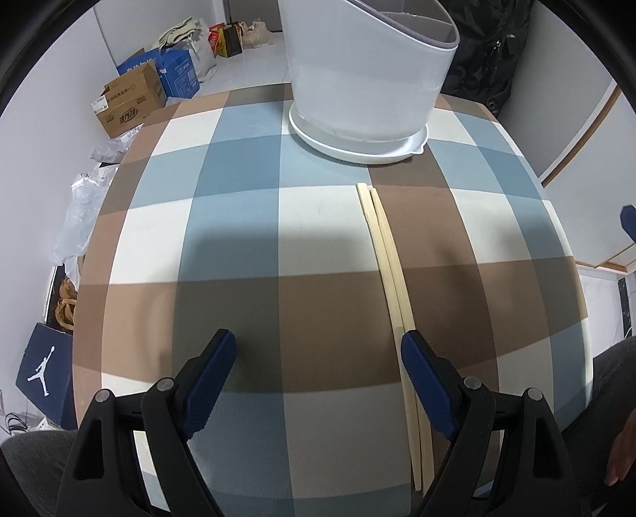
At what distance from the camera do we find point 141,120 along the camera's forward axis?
62.9 centimetres

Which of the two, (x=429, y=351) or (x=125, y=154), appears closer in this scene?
(x=429, y=351)

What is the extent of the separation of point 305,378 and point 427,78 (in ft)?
0.57

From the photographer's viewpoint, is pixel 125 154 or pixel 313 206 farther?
pixel 125 154

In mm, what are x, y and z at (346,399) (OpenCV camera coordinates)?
(14, 63, 109)

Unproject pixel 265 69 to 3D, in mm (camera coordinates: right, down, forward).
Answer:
(-288, -1113, 986)

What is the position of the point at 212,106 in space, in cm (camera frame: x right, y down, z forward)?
(-11.2, -17.5, 19.9)

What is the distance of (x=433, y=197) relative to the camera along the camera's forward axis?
0.16 m

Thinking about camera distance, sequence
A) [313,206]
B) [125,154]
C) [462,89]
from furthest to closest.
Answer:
[462,89]
[125,154]
[313,206]

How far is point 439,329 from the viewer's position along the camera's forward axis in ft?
0.40

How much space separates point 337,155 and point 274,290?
0.10 meters

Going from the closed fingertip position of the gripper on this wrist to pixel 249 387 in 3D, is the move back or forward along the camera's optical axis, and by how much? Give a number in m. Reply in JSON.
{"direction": "back", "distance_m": 0.020}

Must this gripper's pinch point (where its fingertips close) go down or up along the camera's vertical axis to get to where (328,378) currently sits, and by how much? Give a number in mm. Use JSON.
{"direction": "down", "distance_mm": 18}

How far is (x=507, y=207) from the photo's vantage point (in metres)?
0.16

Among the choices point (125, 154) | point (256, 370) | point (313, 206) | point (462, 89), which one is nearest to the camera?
point (256, 370)

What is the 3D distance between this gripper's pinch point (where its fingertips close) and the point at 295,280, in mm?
32

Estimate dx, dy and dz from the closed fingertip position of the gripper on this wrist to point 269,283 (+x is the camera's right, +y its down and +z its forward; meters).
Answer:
(-0.026, -0.028, 0.001)

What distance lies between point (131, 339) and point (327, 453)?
5.15 inches

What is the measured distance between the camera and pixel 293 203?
5.97 inches

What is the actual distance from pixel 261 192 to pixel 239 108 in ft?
0.41

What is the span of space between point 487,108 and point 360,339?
408 mm

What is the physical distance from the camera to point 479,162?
0.17 meters

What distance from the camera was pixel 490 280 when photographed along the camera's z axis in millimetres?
133

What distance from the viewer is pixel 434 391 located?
0.07m

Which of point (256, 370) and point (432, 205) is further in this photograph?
point (432, 205)

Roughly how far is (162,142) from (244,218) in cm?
14.4

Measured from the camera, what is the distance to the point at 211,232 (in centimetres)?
14.3
